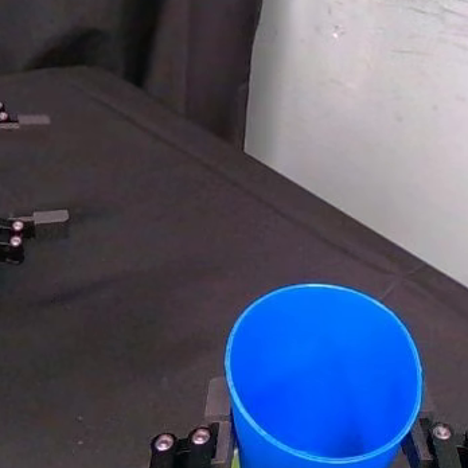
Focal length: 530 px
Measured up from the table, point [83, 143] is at 0.00 m.
